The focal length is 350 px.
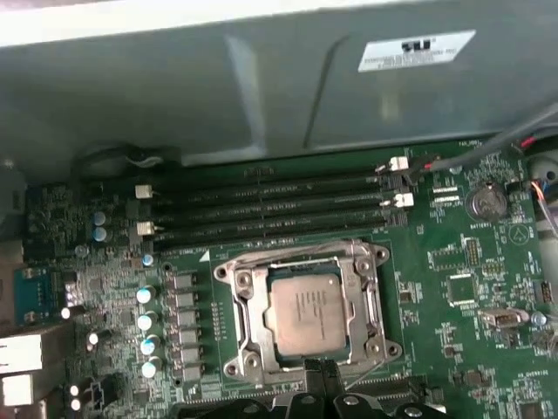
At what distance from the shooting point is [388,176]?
0.190m

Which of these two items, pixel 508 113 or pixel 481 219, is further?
pixel 481 219

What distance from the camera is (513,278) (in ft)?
0.662

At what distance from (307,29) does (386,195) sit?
0.133 m

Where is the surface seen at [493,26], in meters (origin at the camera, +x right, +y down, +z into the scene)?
(0.058, -0.051, 0.093)

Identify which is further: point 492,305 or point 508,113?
point 492,305

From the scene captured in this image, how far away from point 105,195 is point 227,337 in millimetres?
111

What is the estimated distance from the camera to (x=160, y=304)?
7.87 inches

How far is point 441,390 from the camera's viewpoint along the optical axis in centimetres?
17.9

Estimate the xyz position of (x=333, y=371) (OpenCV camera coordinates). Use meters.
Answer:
(0.019, 0.054, 0.118)

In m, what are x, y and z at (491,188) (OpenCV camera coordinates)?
(0.124, -0.015, 0.200)

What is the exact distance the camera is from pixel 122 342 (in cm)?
19.8

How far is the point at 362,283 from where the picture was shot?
19.8cm

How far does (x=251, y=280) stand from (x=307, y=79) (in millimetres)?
119

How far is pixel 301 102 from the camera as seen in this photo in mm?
130

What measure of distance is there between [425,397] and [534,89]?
0.160 meters

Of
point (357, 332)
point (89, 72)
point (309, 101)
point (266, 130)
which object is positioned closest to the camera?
point (89, 72)

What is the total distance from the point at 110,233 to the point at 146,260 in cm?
2.9

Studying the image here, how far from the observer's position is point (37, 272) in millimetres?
198

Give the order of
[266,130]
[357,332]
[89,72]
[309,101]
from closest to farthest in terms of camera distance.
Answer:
[89,72], [309,101], [266,130], [357,332]

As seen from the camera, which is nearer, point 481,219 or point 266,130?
point 266,130

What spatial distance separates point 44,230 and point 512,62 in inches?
9.57

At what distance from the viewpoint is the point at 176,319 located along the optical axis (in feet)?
0.650
